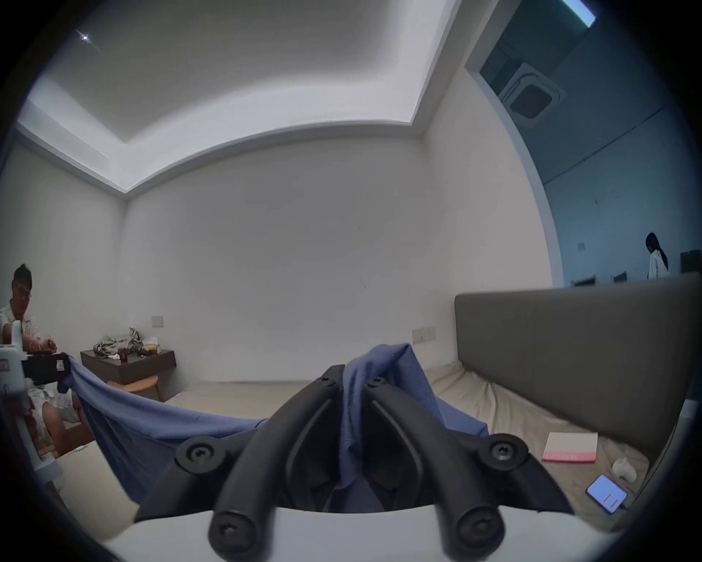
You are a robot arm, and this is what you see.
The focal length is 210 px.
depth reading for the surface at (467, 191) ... 1.11m
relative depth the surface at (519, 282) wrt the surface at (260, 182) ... -0.65m
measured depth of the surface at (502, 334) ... 0.86m
